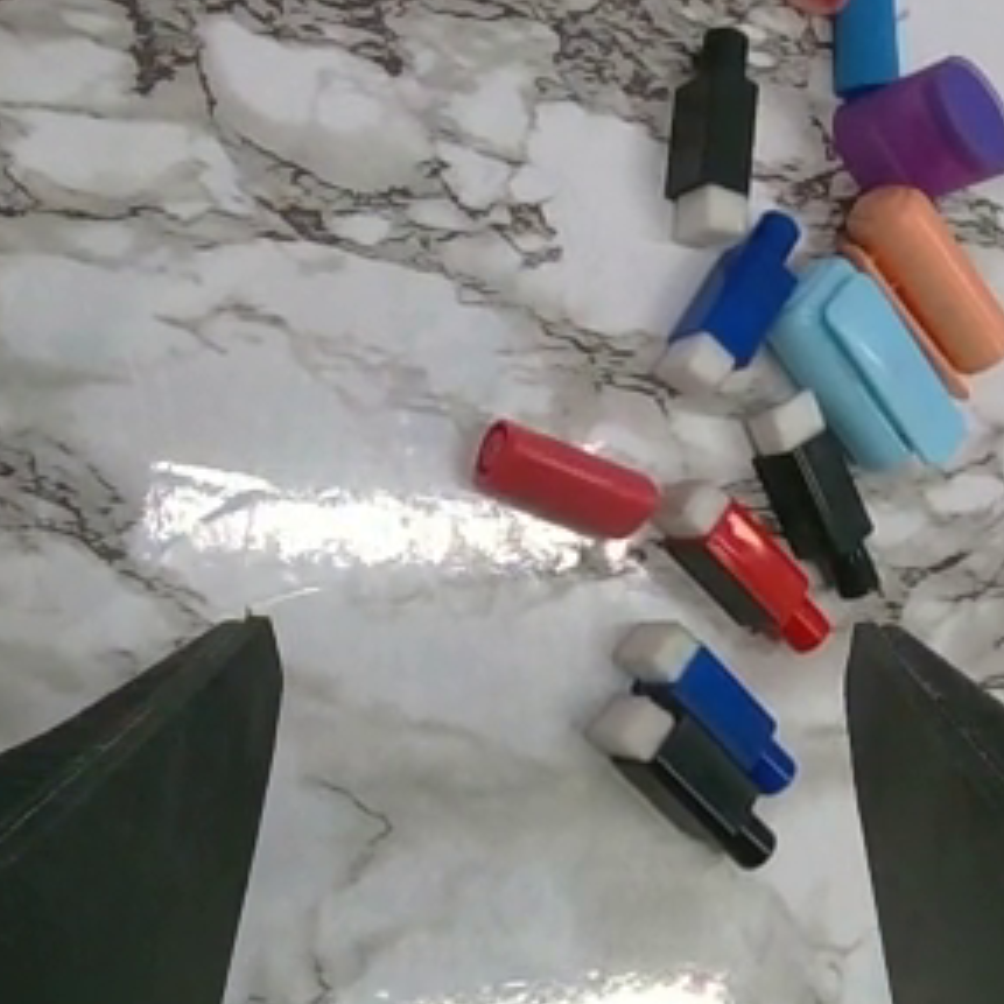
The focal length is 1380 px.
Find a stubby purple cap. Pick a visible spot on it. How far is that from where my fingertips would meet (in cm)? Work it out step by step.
Where the fingertips would meet: pixel (563, 658), depth ~ 14.9 cm
Stubby purple cap: pixel (935, 134), depth ~ 26.6 cm
Ahead = object depth - fingertip depth = 26.6 - 14.9 = 11.7 cm
Right of the fingertips ~ 6.8 cm
Down from the fingertips ~ -8.7 cm
Distance = sqrt(ahead**2 + right**2 + down**2) = sqrt(11.7**2 + 6.8**2 + (-8.7)**2) = 16.1 cm
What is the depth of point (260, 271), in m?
0.217
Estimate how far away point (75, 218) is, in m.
0.202
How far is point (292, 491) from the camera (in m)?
0.216
